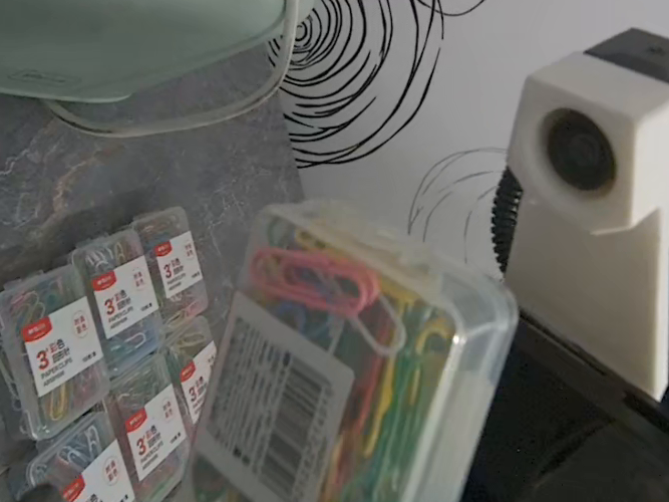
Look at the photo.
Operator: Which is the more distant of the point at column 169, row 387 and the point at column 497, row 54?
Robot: point at column 497, row 54
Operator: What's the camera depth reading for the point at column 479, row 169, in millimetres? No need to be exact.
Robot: 717
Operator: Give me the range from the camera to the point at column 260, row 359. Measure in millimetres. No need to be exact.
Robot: 134
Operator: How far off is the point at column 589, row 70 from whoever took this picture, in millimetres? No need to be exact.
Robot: 149
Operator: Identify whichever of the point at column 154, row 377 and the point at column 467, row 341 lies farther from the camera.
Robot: point at column 154, row 377
